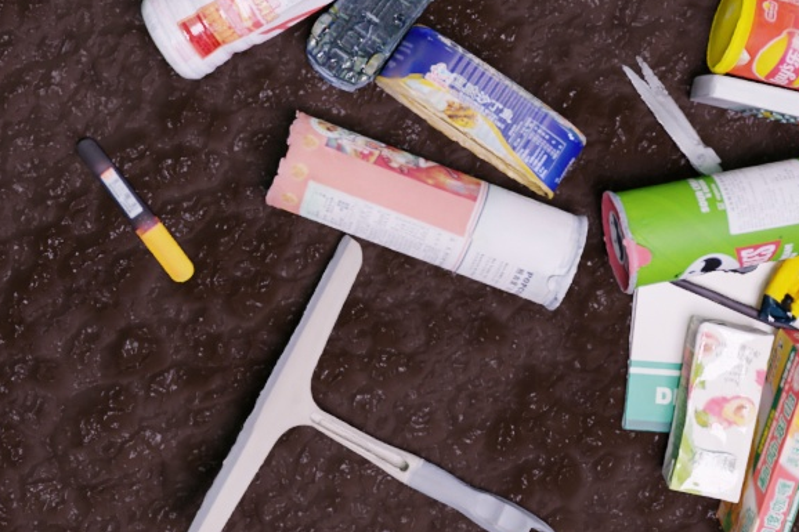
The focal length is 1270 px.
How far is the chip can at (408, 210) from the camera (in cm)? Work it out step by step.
Edges: (281, 159), (576, 269)
True size across the line of sight ≈ 22.0 cm
Apparent size = √((576 - 281)² + (269 - 159)²) = 315 px
Distance from the camera = focal length · true size / apparent size = 1270 · 22.0 / 315 = 88.7 cm
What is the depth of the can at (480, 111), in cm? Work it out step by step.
Edges: (394, 51), (569, 168)
True size across the line of sight ≈ 14.7 cm
Apparent size = √((569 - 394)² + (168 - 51)²) = 211 px
Distance from the camera = focal length · true size / apparent size = 1270 · 14.7 / 211 = 88.5 cm
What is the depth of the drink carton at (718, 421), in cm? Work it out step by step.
Edges: (734, 325), (700, 496)
True size across the line of sight ≈ 12.5 cm
Apparent size = √((734 - 700)² + (496 - 325)²) = 174 px
Distance from the camera = focal length · true size / apparent size = 1270 · 12.5 / 174 = 91.2 cm
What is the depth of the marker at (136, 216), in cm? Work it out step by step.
Edges: (84, 138), (188, 281)
True size across the line of sight ≈ 12.6 cm
Apparent size = √((188 - 84)² + (281 - 138)²) = 177 px
Distance from the camera = focal length · true size / apparent size = 1270 · 12.6 / 177 = 90.4 cm
